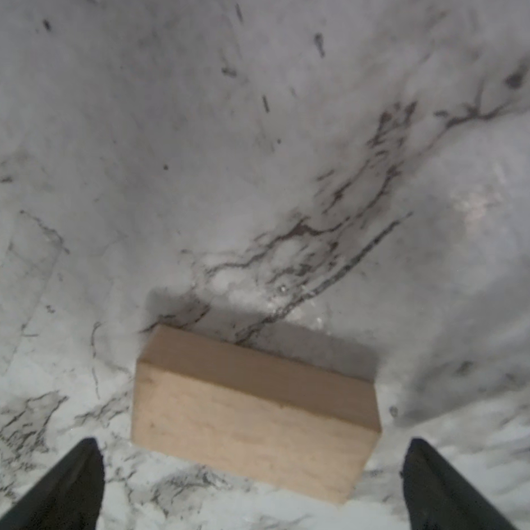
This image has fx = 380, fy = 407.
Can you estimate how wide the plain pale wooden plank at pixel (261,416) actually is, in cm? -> 3.1
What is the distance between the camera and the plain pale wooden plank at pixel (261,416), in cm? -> 8.9
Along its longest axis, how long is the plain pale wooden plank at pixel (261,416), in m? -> 0.058
